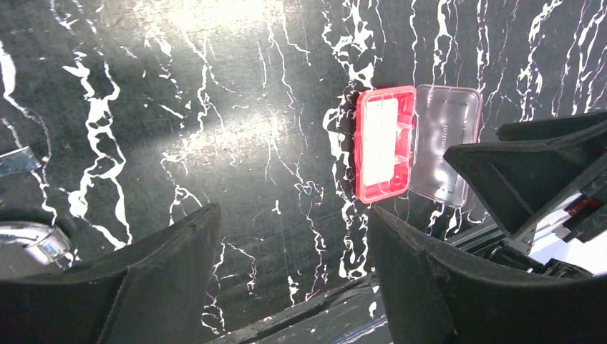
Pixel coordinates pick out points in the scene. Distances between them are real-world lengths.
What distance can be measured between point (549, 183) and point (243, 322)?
0.983ft

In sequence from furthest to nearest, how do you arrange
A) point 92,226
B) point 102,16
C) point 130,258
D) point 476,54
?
point 476,54, point 92,226, point 102,16, point 130,258

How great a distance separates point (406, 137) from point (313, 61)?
0.127m

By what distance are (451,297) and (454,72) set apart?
328 mm

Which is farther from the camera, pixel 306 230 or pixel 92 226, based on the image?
pixel 306 230

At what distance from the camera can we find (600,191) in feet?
0.574

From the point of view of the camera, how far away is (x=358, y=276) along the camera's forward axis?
383 millimetres

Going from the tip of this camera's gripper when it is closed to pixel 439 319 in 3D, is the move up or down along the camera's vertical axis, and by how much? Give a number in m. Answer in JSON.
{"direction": "down", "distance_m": 0.019}

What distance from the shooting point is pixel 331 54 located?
0.270 metres

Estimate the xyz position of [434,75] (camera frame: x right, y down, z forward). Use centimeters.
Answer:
(14.4, -10.5, 32.5)

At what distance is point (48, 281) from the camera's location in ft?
0.166

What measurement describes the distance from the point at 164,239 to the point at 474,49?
37.1cm

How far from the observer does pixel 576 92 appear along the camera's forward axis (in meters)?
0.446

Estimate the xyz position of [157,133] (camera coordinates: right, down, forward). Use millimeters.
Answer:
(-107, -31, 233)

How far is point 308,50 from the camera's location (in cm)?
26.0

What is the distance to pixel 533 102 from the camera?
41.2 centimetres

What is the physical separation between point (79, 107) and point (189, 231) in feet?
0.522

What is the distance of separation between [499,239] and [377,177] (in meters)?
0.299

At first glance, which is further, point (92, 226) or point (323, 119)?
point (323, 119)

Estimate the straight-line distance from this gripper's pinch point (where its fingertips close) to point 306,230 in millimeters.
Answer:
180

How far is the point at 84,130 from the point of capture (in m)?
0.214

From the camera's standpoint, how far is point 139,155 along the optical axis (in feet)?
0.766

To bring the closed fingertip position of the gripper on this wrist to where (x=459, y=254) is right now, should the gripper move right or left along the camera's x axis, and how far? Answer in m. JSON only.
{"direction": "right", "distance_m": 0.049}

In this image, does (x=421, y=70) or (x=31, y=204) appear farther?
(x=421, y=70)

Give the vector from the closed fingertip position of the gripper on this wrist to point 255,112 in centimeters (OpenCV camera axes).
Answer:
(-3.3, -7.0, 11.1)

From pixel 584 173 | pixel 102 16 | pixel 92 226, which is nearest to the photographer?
pixel 584 173

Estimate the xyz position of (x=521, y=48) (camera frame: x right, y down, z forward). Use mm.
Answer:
(269, -152, 367)
